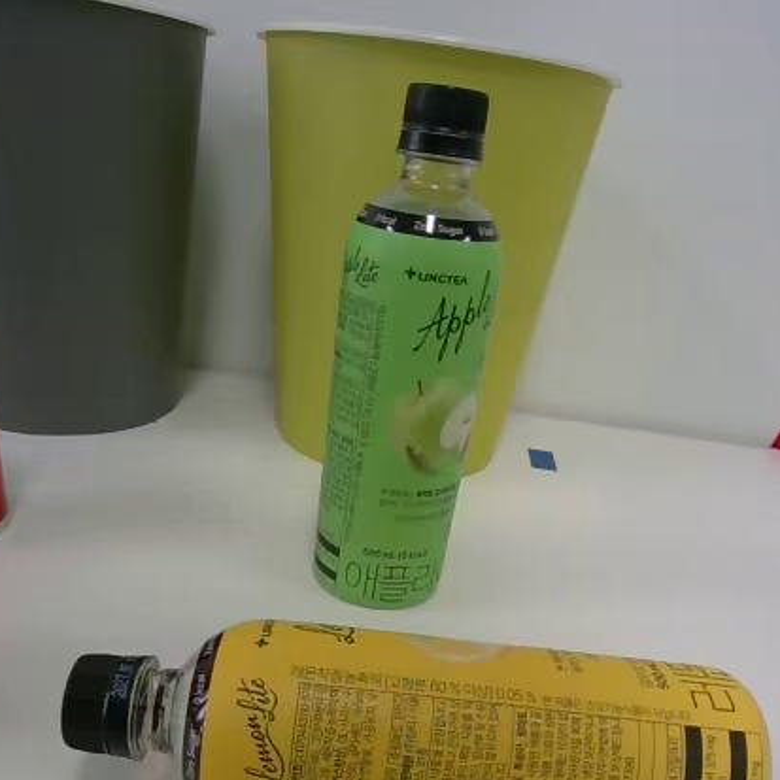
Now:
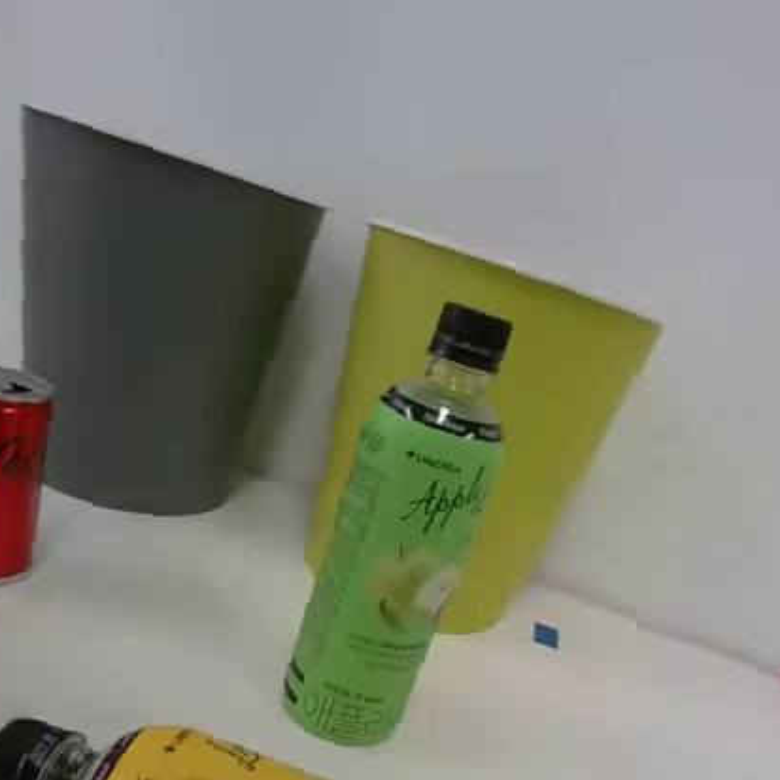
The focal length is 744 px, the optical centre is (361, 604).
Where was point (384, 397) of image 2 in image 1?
[361, 217]
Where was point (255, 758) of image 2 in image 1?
[350, 631]
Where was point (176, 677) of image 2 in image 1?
[203, 585]
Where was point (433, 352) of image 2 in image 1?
[405, 148]
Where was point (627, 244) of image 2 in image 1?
[543, 3]
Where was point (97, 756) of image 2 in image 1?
[183, 672]
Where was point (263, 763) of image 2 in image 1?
[360, 634]
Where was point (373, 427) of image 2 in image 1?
[360, 254]
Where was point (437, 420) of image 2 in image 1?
[427, 228]
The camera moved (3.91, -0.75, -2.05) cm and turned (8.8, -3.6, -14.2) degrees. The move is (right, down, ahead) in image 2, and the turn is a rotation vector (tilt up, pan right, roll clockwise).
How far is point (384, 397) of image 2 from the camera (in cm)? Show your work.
In image 1: (361, 217)
Lens distortion: small
Without the rotation = (361, 217) rotated by (-8.8, 3.6, 14.2) degrees = (482, 366)
Parallax in x = 482 − 384 = 98 px
Pixels from centre = 482 − 361 = 121 px
Depth = (focal length × move right − pixels from centre × move ahead) ÷ parallax = (744 × 3.91 − 121 × (-2.05)) ÷ 98 = (2909.04 − (-248.05)) ÷ 98 = 3157.09 ÷ 98 = 32.2 cm
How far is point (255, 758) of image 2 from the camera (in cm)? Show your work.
In image 1: (350, 631)
Lens distortion: small
Without the rotation = (350, 631) rotated by (-8.8, 3.6, 14.2) degrees = (376, 748)
Parallax in x = 376 − 255 = 121 px
Pixels from centre = 376 − 361 = 15 px
Depth = (focal length × move right − pixels from centre × move ahead) ÷ parallax = (744 × 3.91 − 15 × (-2.05)) ÷ 121 = (2909.04 − (-30.75)) ÷ 121 = 2939.79 ÷ 121 = 24.3 cm
